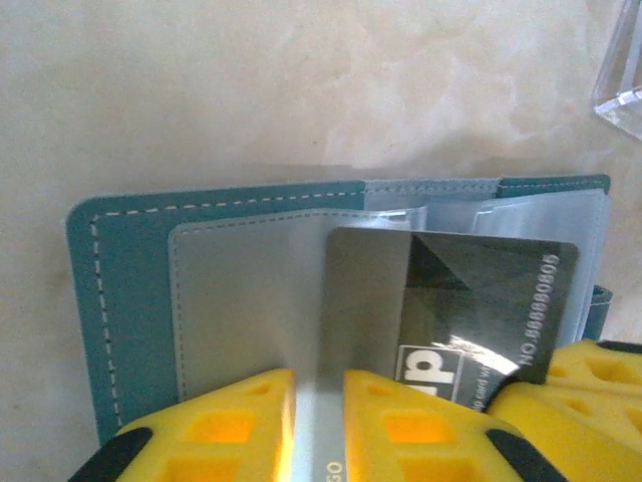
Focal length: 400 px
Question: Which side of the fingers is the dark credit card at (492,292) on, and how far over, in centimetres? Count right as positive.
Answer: 3.8

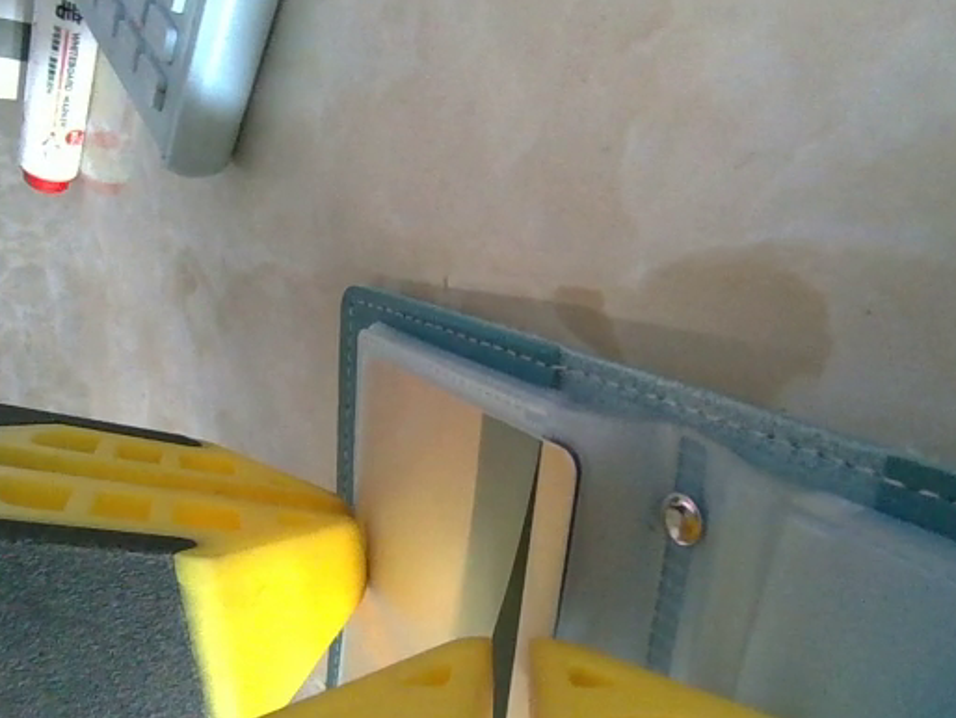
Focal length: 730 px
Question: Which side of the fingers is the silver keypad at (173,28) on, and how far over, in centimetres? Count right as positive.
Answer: -6.6

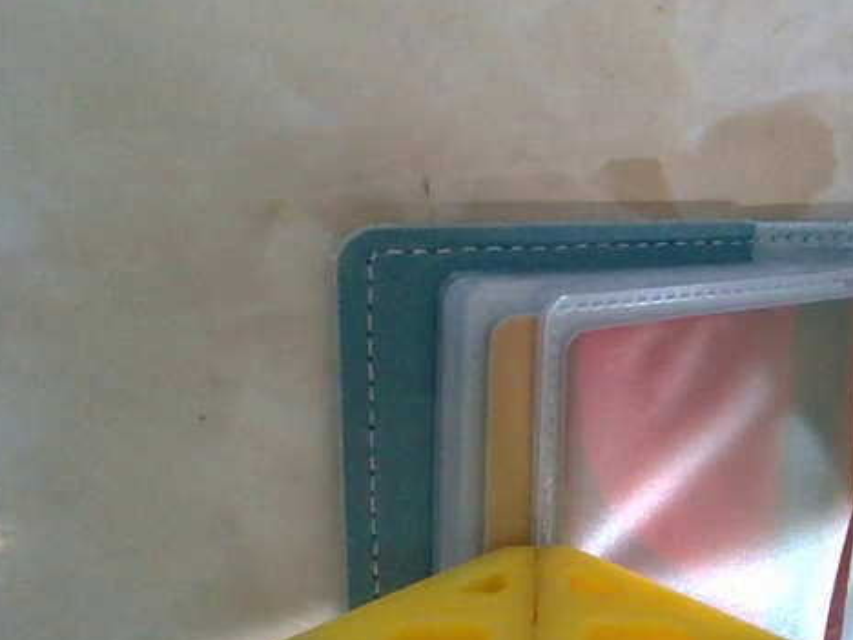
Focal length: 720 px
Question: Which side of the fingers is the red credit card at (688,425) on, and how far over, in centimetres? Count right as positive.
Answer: 2.2

